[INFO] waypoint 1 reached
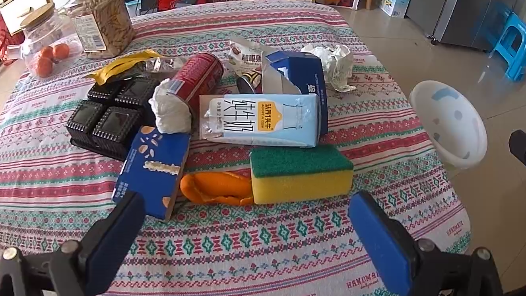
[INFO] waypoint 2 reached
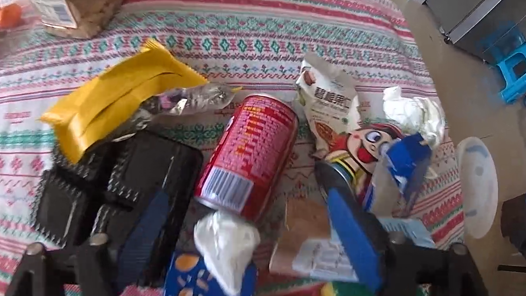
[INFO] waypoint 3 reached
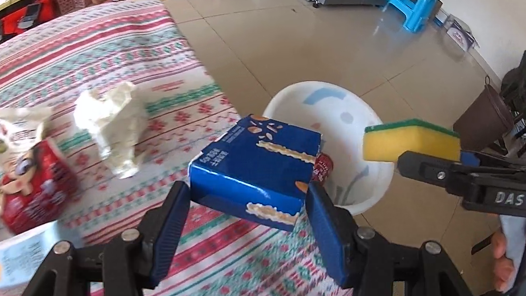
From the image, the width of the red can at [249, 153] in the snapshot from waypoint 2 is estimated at 0.043 meters.
